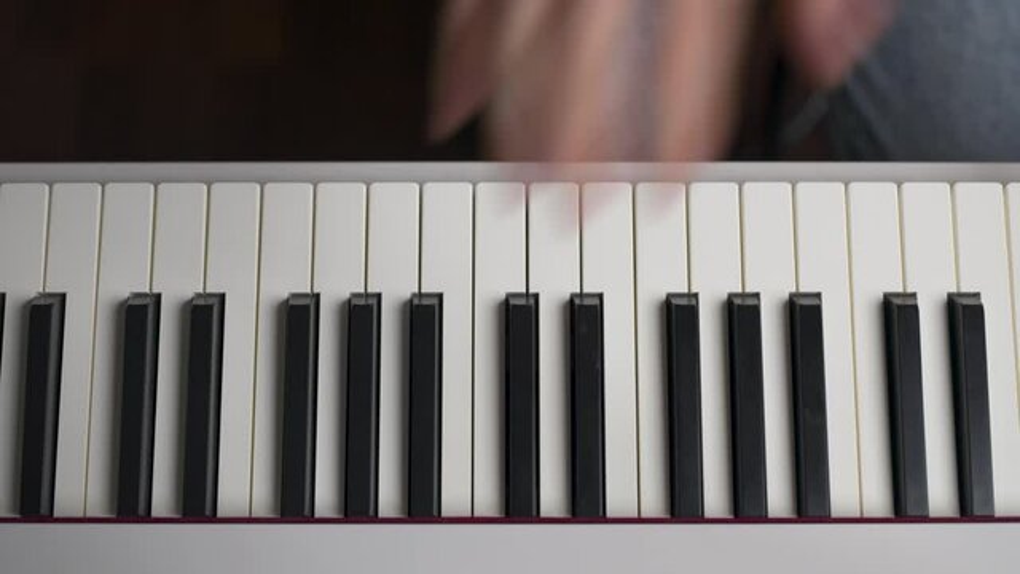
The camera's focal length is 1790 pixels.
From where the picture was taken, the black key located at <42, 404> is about seventy-eight centimetres away.
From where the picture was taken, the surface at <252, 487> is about seventy-seven centimetres away.
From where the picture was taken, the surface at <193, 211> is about seventy-nine centimetres away.
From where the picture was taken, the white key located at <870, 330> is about seventy-eight centimetres away.
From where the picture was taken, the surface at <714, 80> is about eighty-three centimetres away.
